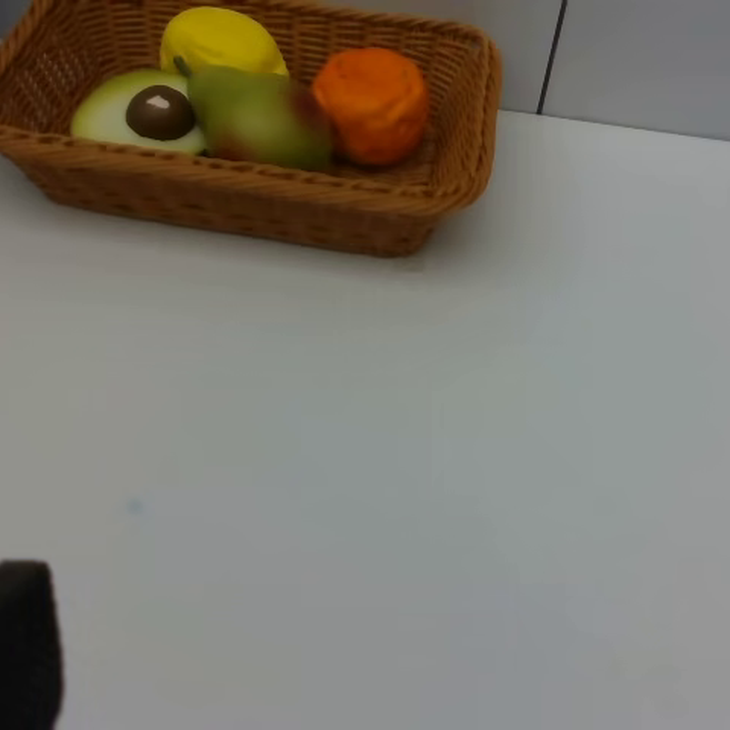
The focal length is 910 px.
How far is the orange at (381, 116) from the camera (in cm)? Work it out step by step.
Actual size ≈ 7.1 cm
Edges: (354, 50), (400, 160)
Size in pixels = sqrt((400 - 354)^2 + (160 - 50)^2) = 119 px
Depth = focal length * actual size / size in pixels = 910 * 7.1 / 119 = 54.3 cm
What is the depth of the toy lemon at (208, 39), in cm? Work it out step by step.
Actual size ≈ 6.7 cm
Edges: (164, 38), (274, 41)
Size in pixels = sqrt((274 - 164)^2 + (41 - 38)^2) = 110 px
Depth = focal length * actual size / size in pixels = 910 * 6.7 / 110 = 55.4 cm
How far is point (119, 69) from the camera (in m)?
0.636
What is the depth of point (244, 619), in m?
0.391
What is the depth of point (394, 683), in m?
0.378
